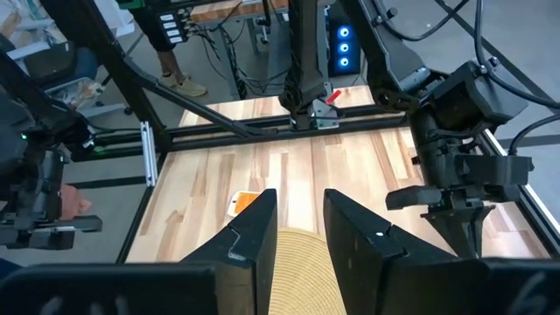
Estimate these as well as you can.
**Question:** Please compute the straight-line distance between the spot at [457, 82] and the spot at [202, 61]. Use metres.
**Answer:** 2.74 meters.

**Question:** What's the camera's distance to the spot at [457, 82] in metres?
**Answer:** 0.31 meters.

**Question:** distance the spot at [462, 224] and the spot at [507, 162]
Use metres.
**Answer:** 0.09 meters.

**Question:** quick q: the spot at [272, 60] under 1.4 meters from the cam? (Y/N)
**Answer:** N.

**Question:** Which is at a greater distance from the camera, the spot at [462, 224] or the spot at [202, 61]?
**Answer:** The spot at [202, 61].

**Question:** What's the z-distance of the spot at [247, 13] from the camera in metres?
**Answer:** 1.47 meters.

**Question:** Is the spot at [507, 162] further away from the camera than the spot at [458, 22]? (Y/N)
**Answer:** N.

